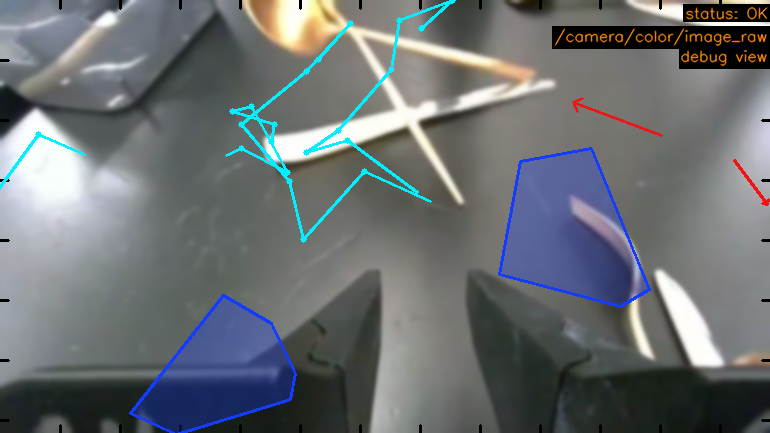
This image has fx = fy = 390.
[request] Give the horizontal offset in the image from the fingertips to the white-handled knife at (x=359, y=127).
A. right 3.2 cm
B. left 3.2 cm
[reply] B. left 3.2 cm
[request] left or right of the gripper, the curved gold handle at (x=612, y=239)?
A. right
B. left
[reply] A. right
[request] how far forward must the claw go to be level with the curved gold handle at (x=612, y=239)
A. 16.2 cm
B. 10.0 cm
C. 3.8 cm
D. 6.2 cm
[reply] B. 10.0 cm
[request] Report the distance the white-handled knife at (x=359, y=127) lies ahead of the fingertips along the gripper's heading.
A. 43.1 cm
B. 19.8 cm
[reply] B. 19.8 cm
